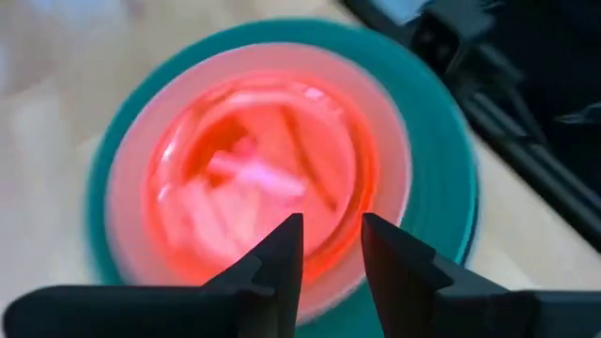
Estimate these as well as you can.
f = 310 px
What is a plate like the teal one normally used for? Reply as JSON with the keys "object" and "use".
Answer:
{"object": "teal plate", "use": "holding or serving food"}
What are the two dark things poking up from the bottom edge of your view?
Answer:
My gripper's fingers
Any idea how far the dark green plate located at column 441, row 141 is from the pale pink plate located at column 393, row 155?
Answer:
Approx. 3.3 cm.
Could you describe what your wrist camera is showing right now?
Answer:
I see a pink dish with a bright red-pink round piece in it, resting on a larger teal plate on a pale surface. My two dark gripper fingers are at the bottom of the view, and there is some dark equipment at the upper right. The picture is rather blurry.
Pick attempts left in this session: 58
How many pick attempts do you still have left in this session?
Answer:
58 pick attempts
